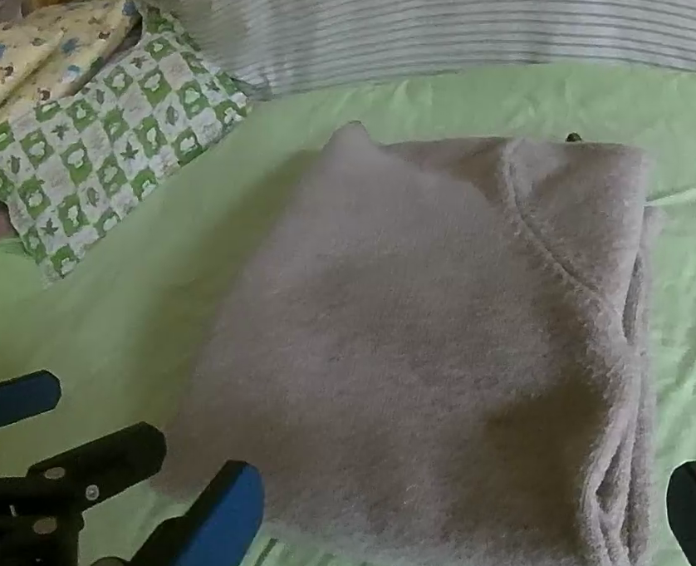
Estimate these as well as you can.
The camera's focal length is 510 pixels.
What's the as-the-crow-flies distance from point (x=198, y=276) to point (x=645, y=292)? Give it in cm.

33.8 cm

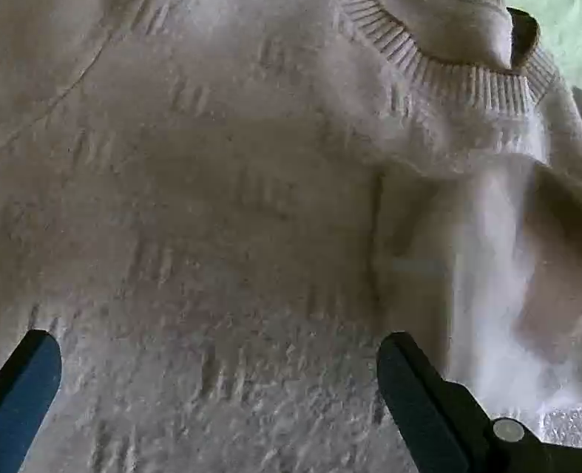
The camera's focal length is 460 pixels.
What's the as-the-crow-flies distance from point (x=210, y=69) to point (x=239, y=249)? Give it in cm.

8.2 cm

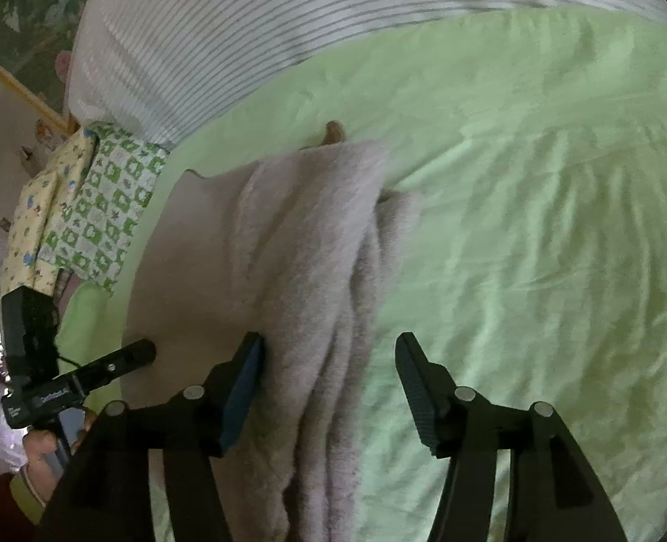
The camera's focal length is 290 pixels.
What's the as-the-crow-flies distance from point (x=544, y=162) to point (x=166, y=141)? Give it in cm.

57.5 cm

